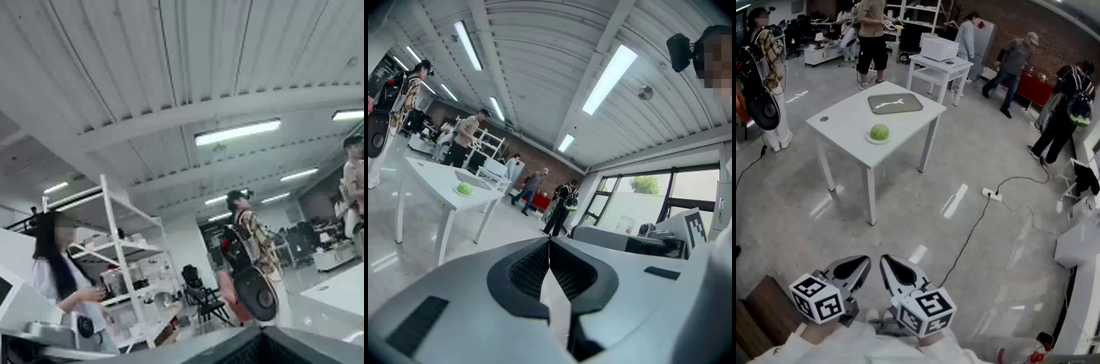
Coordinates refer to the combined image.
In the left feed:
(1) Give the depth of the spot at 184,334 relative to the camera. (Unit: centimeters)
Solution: approx. 287.2 centimeters
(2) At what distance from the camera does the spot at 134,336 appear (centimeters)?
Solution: approx. 168.6 centimeters
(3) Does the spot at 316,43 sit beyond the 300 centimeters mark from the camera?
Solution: no
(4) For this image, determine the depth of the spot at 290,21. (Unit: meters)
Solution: approx. 1.756 meters
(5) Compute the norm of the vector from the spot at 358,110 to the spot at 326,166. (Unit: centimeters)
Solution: approx. 261.9 centimeters
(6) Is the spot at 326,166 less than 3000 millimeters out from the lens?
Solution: no
